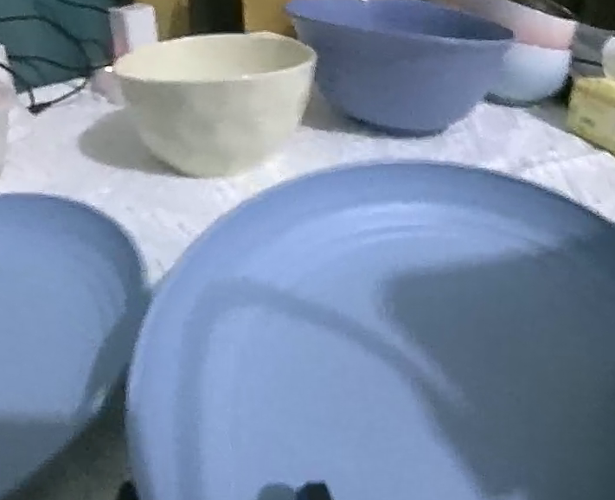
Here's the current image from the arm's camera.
Question: Where along the depth axis is the big blue plate seen at [448, 363], counting from the camera? No need to be exact.
Answer: 166 millimetres

Question: From this vantage point, how far off is the cream bowl seen at [219, 99]? No need to be exact.
Answer: 264 millimetres

Question: What's the length of the vector from the blue bowl seen at [400, 60] to the cream bowl seen at [219, 99]? No need to be exact.
Answer: 117 millimetres

Question: How far away does the surface at [556, 497] sit from the point where this was shot? No need to be exact.
Answer: 131 millimetres

